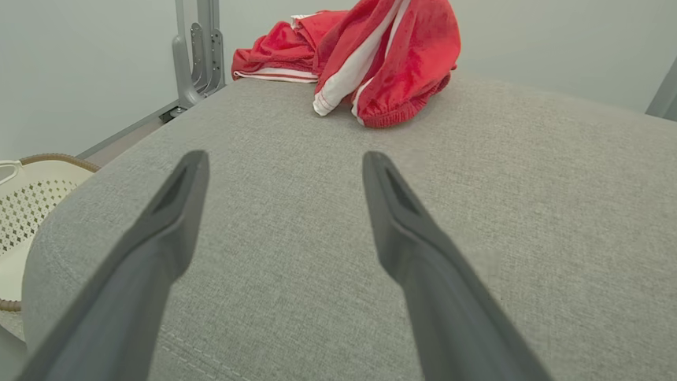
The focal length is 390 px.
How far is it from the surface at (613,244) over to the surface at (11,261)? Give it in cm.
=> around 79.5 centimeters
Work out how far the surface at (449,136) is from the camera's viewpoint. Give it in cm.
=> around 37.7 centimeters
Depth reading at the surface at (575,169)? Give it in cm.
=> around 35.6 centimeters
